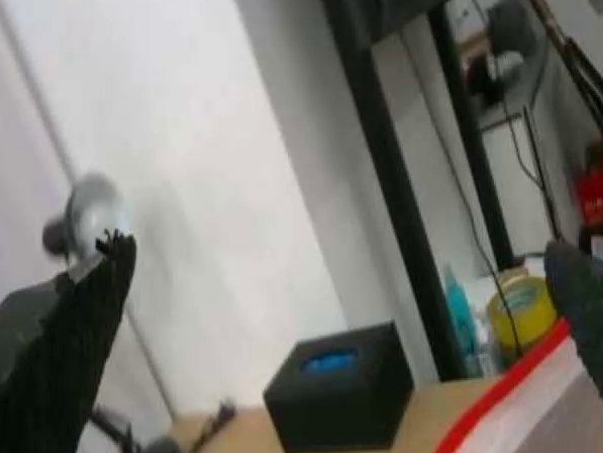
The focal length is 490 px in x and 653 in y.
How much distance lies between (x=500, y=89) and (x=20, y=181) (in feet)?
5.253

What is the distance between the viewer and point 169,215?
37.36 inches

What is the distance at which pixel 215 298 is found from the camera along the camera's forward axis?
0.948 metres

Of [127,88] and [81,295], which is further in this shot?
[127,88]

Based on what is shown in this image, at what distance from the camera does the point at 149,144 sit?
36.05 inches

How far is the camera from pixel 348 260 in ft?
2.764

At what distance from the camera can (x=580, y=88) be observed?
2138 millimetres

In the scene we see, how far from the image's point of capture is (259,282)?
0.878 m

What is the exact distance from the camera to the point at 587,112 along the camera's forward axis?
226.2 centimetres

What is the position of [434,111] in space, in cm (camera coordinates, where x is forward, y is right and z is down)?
(114.3, 30.8, -19.6)

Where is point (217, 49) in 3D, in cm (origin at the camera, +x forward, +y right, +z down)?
(77.1, -12.9, -20.4)

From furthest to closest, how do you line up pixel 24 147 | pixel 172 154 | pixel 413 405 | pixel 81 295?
1. pixel 24 147
2. pixel 172 154
3. pixel 413 405
4. pixel 81 295

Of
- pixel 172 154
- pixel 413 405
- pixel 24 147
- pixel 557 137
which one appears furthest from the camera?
pixel 557 137

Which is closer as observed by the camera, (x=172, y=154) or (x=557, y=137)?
(x=172, y=154)

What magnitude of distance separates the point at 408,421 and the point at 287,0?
530 millimetres

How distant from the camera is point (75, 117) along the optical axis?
39.48 inches

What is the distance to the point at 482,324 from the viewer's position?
0.980 meters

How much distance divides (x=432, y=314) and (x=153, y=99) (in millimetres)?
566

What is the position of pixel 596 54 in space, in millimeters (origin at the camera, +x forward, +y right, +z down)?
(2272, 1355, -590)

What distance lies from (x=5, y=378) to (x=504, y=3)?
2.573 metres

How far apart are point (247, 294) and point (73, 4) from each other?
0.510 metres

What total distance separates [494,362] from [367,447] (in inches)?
15.56

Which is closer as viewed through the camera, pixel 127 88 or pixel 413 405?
pixel 413 405
